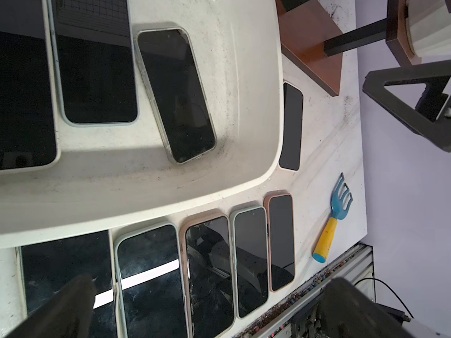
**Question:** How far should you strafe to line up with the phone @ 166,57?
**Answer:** 5.6 cm to the left

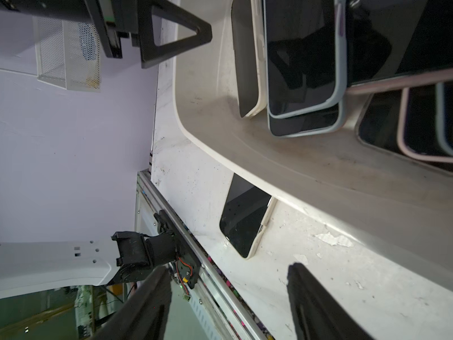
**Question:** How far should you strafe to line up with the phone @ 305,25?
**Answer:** 6.0 cm to the right

